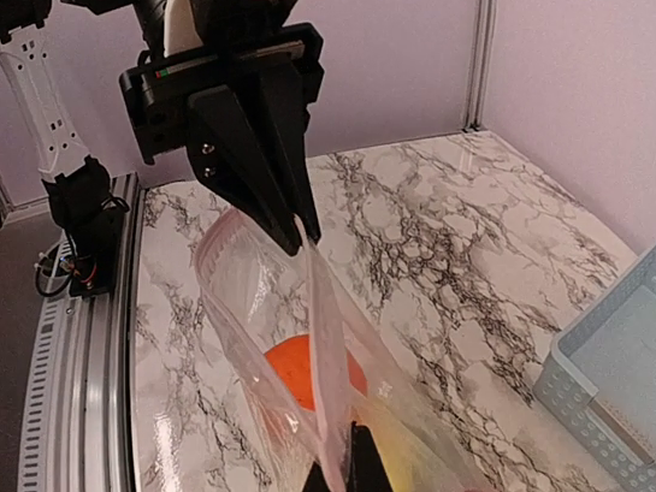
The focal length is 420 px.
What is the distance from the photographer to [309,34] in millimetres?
191

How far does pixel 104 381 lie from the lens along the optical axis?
1.309ft

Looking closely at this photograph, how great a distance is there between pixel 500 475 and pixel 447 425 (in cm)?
7.2

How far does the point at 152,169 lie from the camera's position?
0.732 m

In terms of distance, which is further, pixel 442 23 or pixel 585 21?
pixel 442 23

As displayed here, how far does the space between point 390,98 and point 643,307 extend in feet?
1.996

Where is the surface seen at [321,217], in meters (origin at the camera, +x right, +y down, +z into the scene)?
(-0.009, -0.042, 0.609)

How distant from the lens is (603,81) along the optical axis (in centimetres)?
52.0

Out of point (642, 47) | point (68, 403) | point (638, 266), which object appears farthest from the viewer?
point (642, 47)

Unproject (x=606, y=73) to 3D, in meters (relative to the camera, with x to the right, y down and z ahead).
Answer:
(0.435, -0.268, 0.510)

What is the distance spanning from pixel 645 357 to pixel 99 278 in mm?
704

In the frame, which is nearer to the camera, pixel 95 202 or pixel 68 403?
pixel 68 403

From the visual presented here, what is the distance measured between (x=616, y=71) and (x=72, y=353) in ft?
2.776

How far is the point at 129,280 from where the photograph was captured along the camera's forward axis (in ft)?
1.698

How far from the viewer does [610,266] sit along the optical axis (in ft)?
1.645

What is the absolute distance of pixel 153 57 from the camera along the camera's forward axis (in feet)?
0.655

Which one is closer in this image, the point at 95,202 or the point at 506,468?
the point at 506,468

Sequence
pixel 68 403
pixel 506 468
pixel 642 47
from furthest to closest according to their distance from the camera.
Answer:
pixel 642 47 → pixel 68 403 → pixel 506 468

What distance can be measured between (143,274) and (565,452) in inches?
21.33

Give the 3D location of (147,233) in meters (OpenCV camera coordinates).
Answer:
(-0.275, -0.018, 0.593)

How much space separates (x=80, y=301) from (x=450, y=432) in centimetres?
47.6

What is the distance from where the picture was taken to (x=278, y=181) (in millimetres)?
179

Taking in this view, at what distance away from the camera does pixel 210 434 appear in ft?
1.173
